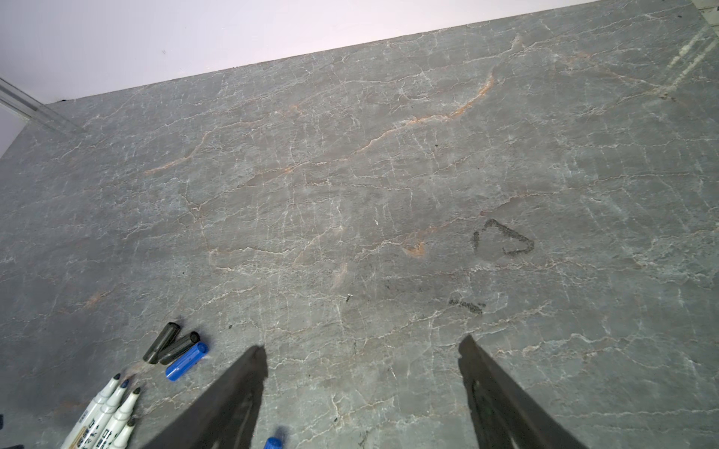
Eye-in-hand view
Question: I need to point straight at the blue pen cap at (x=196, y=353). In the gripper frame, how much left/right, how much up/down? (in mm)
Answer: Move the gripper 153 mm left and 123 mm down.

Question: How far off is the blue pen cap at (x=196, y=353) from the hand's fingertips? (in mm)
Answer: About 218 mm straight-line.

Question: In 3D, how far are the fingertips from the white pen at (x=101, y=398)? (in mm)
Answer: It's 307 mm.

